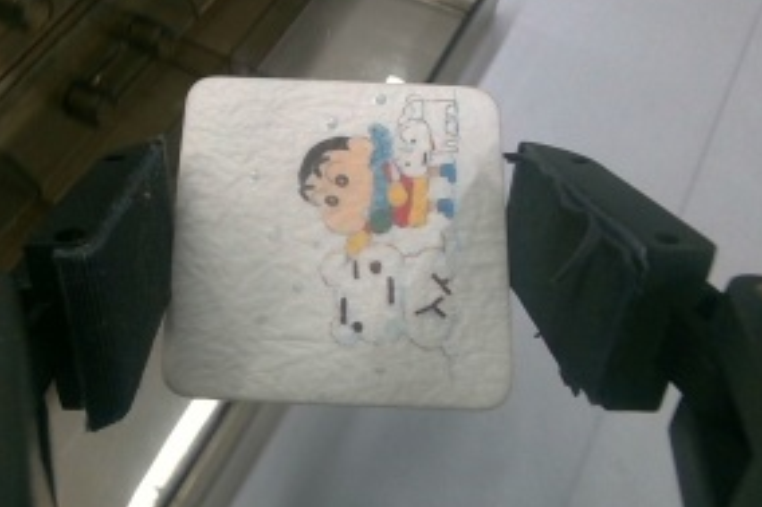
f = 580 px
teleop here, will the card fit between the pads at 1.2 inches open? No.
